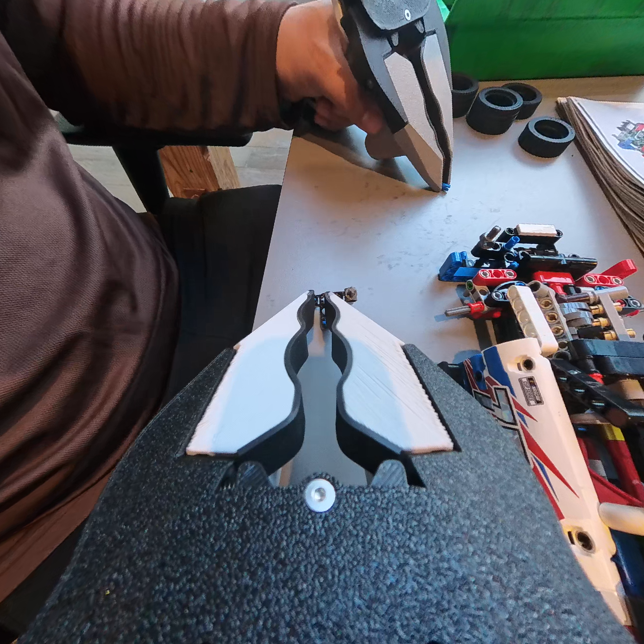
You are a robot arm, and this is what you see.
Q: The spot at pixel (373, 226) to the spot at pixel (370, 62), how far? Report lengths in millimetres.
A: Roughly 101 millimetres in a straight line.
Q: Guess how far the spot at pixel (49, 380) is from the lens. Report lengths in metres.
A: I'd say 0.165 metres.
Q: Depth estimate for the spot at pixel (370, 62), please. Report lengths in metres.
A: The camera is 0.173 metres from the spot at pixel (370, 62).
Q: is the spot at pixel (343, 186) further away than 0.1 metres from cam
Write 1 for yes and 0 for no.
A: 1
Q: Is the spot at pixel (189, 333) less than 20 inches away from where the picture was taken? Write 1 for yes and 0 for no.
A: 1
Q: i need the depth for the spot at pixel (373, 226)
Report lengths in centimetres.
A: The depth is 22.1 centimetres.
